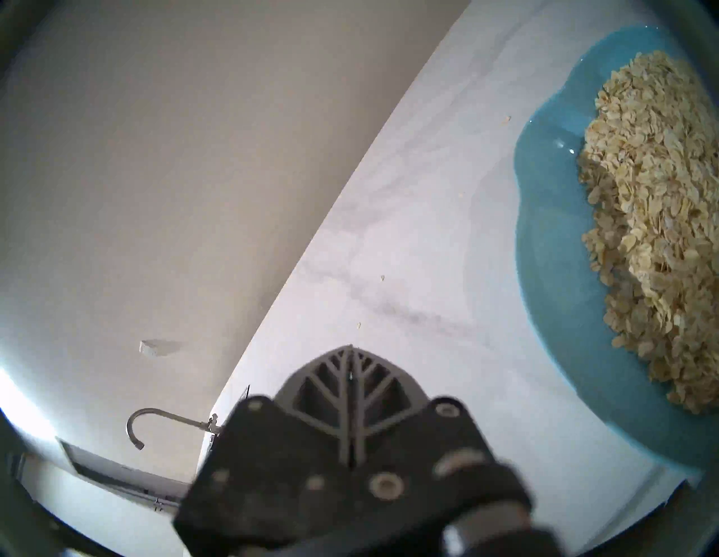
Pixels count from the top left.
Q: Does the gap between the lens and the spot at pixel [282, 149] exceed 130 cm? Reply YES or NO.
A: NO
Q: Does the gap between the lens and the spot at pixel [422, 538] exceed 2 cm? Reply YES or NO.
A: YES
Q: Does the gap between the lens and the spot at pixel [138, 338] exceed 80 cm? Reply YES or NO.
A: YES
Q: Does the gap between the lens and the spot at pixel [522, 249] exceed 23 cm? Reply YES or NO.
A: NO
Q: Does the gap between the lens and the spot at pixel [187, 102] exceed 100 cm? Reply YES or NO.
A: NO
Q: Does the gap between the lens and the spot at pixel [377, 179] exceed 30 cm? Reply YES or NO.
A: YES
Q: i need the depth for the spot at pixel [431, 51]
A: Looks like 68.4 cm.
